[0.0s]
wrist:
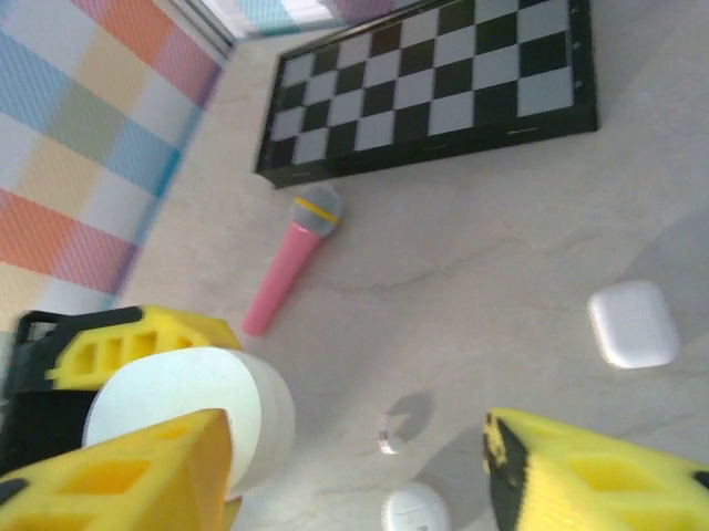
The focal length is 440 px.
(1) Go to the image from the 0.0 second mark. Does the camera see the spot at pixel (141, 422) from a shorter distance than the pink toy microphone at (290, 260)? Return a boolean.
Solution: True
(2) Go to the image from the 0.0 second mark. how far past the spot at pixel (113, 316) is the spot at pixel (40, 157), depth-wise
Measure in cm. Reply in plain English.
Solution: 43.0 cm farther.
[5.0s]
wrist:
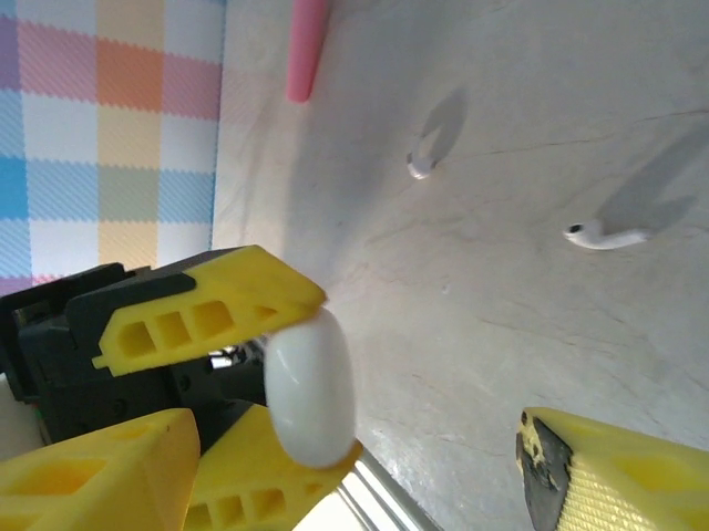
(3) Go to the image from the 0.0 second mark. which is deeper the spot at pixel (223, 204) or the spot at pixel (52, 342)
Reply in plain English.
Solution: It's the spot at pixel (223, 204).
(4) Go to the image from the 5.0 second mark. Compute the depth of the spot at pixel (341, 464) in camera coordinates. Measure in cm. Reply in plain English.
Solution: I'd estimate 13.2 cm.
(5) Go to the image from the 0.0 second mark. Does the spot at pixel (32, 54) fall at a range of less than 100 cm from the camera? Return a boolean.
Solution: True
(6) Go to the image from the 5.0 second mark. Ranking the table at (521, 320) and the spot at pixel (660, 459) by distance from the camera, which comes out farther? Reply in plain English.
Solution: Farther: the table at (521, 320)
